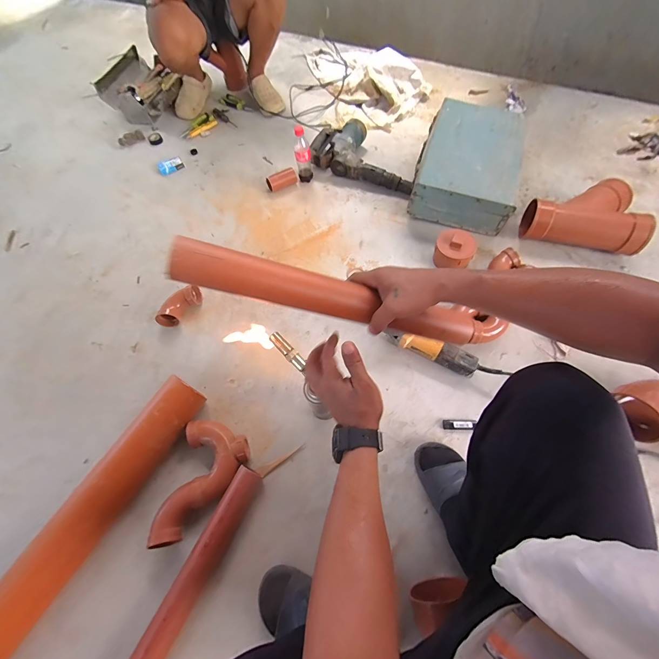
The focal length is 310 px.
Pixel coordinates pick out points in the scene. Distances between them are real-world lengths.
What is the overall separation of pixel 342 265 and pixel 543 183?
722 millimetres

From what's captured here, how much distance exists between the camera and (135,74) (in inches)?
53.42

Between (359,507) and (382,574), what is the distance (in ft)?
0.20

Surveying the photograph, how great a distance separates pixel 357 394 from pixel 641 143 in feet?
4.45

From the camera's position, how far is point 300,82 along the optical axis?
145.3 cm

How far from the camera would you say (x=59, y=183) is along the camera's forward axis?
3.832 ft

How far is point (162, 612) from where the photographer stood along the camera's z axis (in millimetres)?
552

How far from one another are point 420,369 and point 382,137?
964 millimetres

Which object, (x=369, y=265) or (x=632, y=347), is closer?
(x=632, y=347)

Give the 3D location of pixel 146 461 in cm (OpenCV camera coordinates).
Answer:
(-39.5, 28.4, 66.5)

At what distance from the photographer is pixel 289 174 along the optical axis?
1104 mm

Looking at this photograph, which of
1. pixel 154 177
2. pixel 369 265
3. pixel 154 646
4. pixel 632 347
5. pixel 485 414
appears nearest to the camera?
pixel 632 347

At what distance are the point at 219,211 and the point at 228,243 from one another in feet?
0.48

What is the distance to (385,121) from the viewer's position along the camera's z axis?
126.8 centimetres

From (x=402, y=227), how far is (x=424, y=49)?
1.28 meters

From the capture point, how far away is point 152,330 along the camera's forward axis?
2.891 feet

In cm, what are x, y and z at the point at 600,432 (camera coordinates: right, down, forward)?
(28.8, 10.9, 32.7)

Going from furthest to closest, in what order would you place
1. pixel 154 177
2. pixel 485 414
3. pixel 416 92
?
pixel 416 92
pixel 154 177
pixel 485 414

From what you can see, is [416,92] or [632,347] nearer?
[632,347]

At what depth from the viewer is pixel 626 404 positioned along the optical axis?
648 mm

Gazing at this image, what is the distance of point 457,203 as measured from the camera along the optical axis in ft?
2.95

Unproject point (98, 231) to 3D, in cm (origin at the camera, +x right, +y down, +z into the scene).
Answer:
(-80.4, -34.1, 107.2)

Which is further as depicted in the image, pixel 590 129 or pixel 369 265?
pixel 590 129
